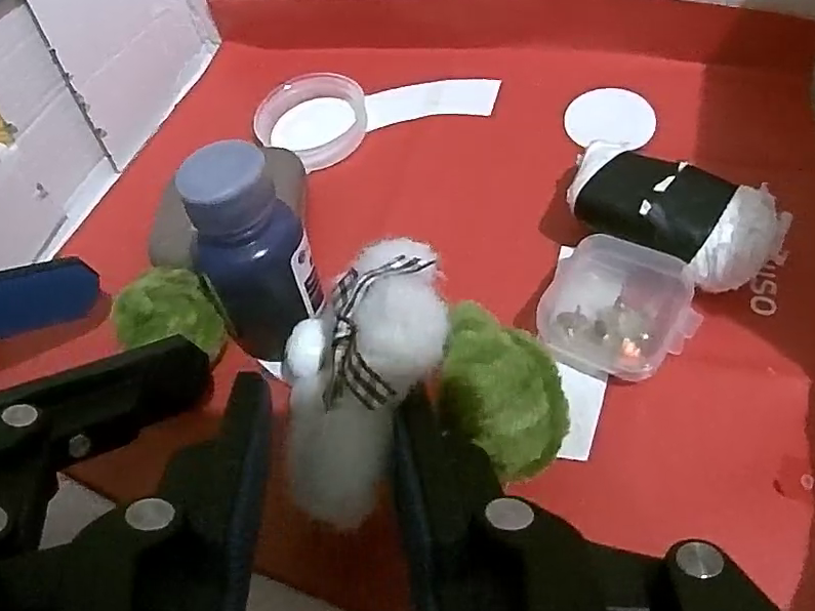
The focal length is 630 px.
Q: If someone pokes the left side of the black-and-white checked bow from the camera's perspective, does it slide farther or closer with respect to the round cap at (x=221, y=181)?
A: farther
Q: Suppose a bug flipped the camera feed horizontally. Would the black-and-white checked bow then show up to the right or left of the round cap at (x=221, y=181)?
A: left
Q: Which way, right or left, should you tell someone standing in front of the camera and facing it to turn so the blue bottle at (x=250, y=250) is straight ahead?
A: right
